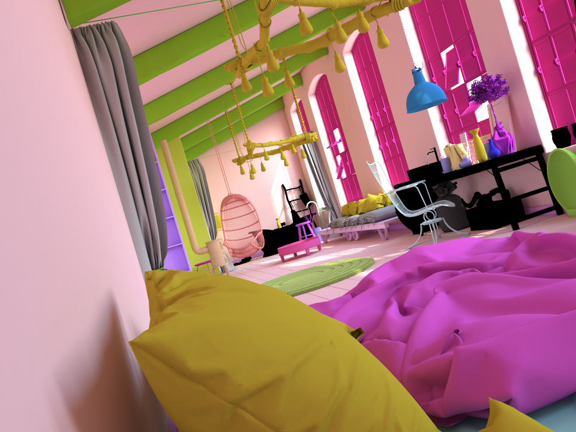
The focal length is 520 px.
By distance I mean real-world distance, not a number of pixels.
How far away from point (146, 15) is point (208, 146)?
356 inches

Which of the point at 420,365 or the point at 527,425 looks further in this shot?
the point at 420,365

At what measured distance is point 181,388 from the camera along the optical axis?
83 centimetres

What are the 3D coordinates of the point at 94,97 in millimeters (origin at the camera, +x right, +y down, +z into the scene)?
(-1508, -919, 4012)

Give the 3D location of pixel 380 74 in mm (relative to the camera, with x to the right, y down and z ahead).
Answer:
(1591, -2416, 8844)

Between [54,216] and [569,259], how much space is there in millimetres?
1825

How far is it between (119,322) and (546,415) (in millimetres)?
1285

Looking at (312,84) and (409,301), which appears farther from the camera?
(312,84)

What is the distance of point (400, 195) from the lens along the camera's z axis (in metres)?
8.05

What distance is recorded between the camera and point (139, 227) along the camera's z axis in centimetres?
392

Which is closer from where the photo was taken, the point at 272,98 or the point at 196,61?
the point at 196,61

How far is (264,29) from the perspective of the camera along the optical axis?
13.7 feet

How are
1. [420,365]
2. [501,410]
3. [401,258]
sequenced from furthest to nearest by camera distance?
[401,258], [420,365], [501,410]

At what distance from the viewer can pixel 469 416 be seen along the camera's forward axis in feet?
4.31

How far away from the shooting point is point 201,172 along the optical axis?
12.2m

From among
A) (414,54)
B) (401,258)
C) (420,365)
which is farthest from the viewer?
(414,54)

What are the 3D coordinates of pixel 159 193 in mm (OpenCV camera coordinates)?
(-1015, -179, 4067)

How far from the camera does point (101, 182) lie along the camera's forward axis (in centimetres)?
266

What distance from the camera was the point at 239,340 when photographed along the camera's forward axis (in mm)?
908

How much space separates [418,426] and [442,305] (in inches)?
34.4

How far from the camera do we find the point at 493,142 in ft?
19.5

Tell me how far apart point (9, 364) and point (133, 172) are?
3.51 m

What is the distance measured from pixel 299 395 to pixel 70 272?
1.91 ft
